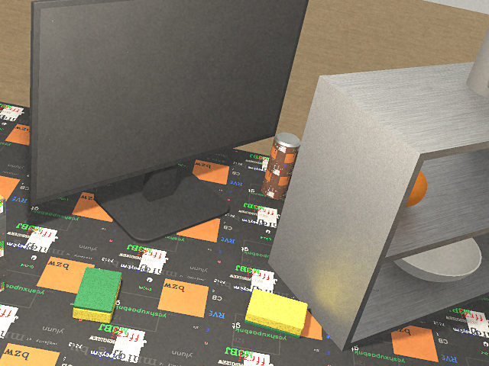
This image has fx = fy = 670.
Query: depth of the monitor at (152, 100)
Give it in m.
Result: 1.108 metres
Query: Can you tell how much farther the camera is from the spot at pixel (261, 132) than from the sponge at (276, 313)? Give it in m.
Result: 0.300 metres
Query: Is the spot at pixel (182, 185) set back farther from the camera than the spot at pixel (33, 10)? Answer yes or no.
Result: yes
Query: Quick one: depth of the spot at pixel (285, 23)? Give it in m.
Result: 1.224 metres
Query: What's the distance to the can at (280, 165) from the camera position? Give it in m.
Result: 1.312 metres
